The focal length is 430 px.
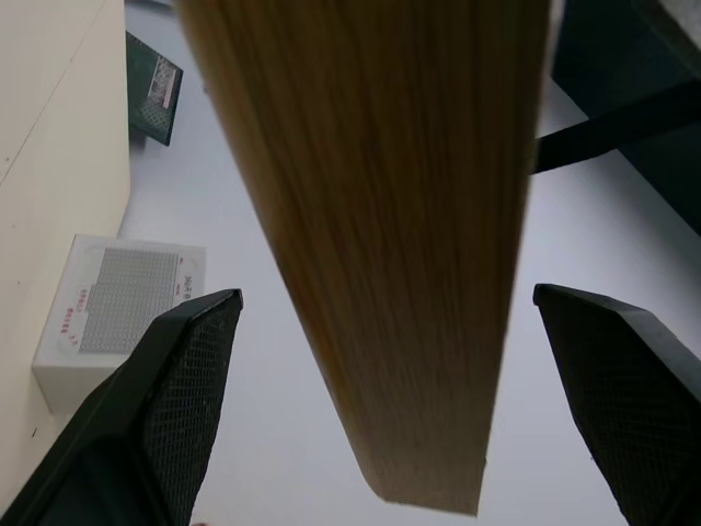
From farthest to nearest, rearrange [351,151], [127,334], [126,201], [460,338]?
[126,201]
[127,334]
[460,338]
[351,151]

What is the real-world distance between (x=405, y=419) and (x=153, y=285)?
47.0cm

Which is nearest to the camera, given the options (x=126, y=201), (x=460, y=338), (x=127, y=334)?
(x=460, y=338)

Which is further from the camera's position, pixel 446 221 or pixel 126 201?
pixel 126 201

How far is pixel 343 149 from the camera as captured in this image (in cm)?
5.9

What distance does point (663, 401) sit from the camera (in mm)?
63

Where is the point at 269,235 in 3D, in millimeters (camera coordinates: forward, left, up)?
(74, 13, 5)

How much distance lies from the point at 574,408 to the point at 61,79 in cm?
53.0

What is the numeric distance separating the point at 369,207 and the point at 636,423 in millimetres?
55

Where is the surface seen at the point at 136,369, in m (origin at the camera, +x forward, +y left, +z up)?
(0.065, 0.032, -0.017)

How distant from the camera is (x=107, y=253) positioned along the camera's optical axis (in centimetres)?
51.3

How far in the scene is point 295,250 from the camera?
0.241 feet

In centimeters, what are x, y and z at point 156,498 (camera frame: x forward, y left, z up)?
(6.0, 2.7, -3.4)

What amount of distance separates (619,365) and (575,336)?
14 mm

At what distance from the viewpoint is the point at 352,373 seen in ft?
0.323

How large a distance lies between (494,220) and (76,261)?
21.34 inches

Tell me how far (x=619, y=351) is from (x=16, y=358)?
17.97 inches

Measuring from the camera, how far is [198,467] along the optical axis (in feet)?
0.250

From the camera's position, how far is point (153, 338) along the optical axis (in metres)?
0.072

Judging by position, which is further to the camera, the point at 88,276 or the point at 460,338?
the point at 88,276

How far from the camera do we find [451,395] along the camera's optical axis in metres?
0.101

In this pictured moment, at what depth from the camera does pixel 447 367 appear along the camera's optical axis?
0.093 metres
